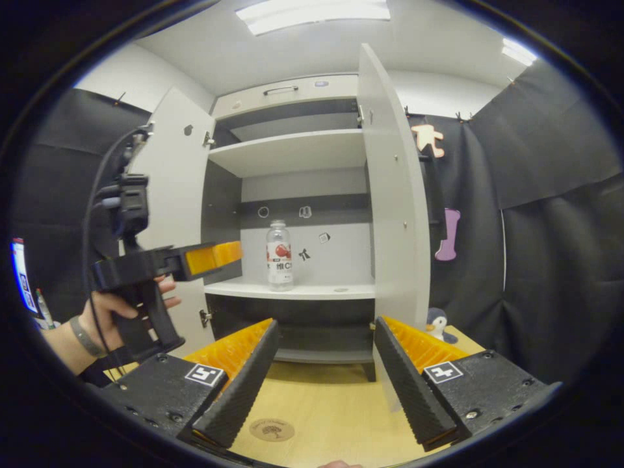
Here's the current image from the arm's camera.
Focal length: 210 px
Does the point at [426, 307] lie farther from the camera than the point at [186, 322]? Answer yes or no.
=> no
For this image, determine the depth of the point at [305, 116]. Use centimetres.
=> around 55.7 centimeters
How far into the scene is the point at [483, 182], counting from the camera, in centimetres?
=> around 79.4 centimeters
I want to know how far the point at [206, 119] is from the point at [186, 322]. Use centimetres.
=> around 63.6 centimeters
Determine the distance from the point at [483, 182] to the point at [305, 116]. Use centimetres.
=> around 96.5 centimeters
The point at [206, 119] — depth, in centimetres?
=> around 47.0 centimeters
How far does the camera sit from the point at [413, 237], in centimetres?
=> around 19.2 centimeters
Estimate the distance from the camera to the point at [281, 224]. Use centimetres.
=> around 54.5 centimeters
